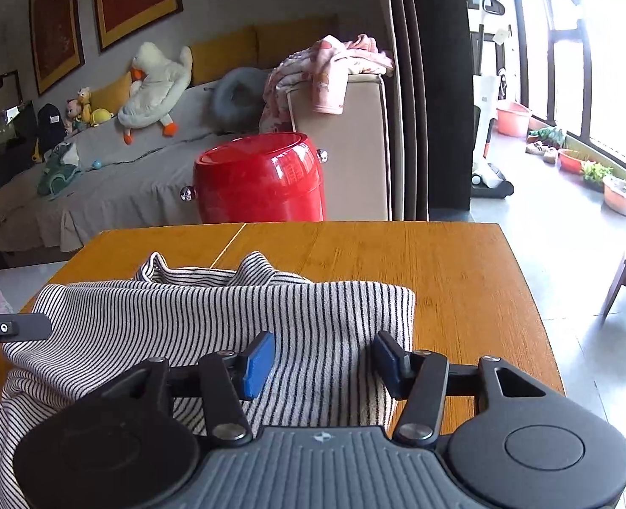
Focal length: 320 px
Is point (247, 35) in excess of 1.9m from the lens? (yes/no)
no
How far does point (545, 142) lie from the point of view of this shot? (in metres) Digits only.
2.25
What's the camera's distance to point (463, 14)? (in metres) Digits only.
0.87
